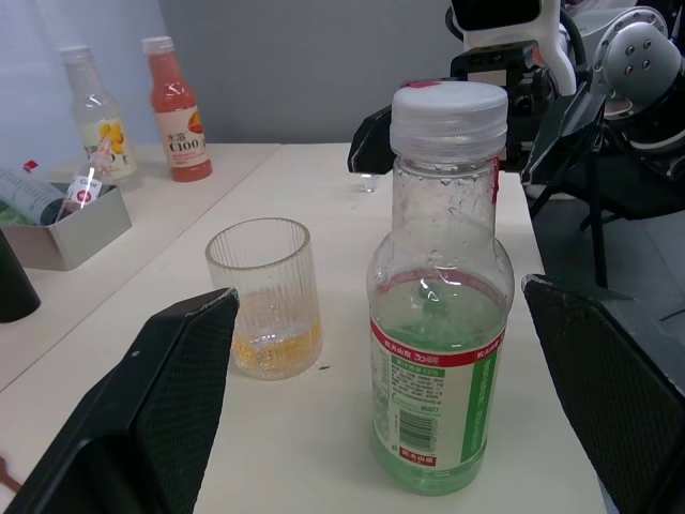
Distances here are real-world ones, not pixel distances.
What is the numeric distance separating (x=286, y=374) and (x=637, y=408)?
0.253 m

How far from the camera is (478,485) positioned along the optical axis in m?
0.218

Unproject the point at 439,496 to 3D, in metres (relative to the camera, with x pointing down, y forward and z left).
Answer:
(0.123, 0.215, -0.050)

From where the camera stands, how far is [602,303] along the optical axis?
0.239 ft

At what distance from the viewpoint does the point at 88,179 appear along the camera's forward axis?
1.526 feet

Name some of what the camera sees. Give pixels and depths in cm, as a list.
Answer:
- bottle [440,322]: 16.6 cm

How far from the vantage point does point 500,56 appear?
20.5 cm

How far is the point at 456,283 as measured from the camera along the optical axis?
0.540 ft

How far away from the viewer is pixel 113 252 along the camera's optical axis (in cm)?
46.5

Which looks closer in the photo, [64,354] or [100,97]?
[64,354]

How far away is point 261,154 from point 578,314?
69.4 centimetres

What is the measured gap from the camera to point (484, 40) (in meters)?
0.211

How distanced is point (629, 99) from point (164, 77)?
55.5 centimetres

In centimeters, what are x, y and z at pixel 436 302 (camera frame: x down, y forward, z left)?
(1.8, 16.6, -3.7)

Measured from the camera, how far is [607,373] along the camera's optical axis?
2.75 inches

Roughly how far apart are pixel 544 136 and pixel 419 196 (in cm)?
5.4

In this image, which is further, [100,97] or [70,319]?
[100,97]

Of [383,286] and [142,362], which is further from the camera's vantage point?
[383,286]
